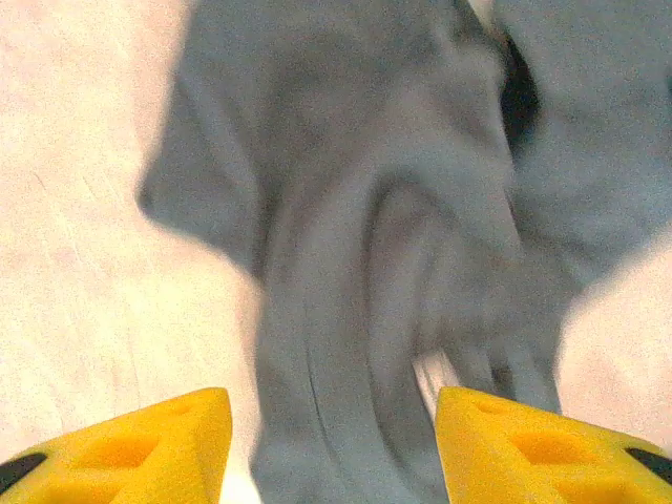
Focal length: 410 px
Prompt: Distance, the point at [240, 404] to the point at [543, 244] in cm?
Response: roughly 18.1 centimeters

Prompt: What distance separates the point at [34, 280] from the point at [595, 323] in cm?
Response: roughly 30.4 centimeters

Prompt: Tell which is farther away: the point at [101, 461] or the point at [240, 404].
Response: the point at [240, 404]

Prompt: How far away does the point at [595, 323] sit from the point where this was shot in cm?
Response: roughly 23.0 centimeters

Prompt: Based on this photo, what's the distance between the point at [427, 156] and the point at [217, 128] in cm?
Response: roughly 11.1 centimeters

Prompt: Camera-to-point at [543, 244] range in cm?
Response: roughly 21.7 centimeters

